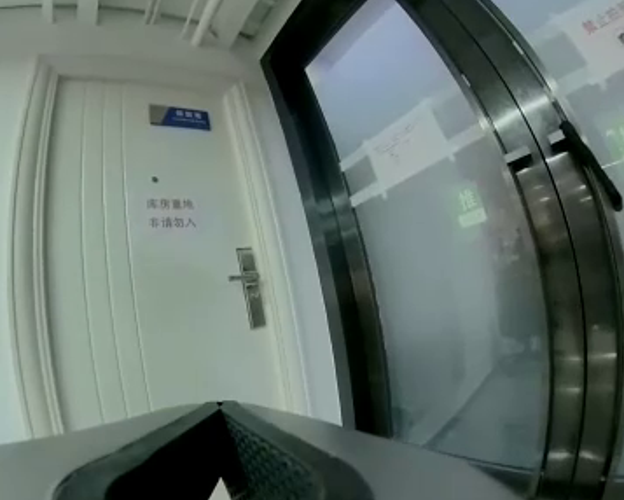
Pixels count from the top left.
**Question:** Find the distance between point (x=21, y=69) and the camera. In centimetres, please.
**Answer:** Estimated at 55.2 centimetres.

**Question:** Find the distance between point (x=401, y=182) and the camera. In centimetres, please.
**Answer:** Estimated at 109.7 centimetres.

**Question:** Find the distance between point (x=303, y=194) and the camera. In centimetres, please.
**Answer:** Estimated at 133.5 centimetres.

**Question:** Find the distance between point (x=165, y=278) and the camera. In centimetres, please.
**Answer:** Estimated at 81.0 centimetres.

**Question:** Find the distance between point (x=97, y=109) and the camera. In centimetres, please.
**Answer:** Estimated at 78.1 centimetres.

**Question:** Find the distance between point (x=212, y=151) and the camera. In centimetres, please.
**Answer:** Estimated at 109.3 centimetres.

